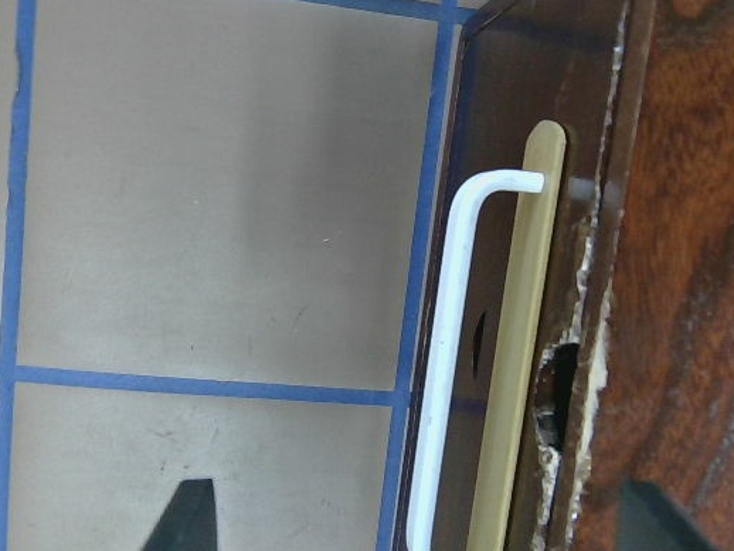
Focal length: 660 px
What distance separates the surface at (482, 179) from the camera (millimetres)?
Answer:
244 mm
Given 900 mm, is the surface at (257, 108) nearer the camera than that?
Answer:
yes
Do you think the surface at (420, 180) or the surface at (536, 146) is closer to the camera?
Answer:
the surface at (536, 146)
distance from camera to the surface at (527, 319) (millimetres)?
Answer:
243 mm
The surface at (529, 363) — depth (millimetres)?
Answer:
243 mm
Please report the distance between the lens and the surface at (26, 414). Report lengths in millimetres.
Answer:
397 mm
